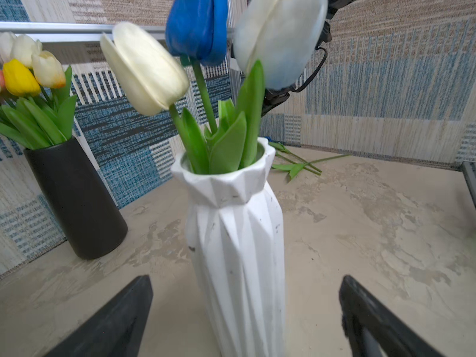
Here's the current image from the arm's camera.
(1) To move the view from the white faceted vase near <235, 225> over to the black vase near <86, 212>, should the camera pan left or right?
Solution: Left.
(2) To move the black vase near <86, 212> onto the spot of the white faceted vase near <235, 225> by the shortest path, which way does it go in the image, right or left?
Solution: Right.
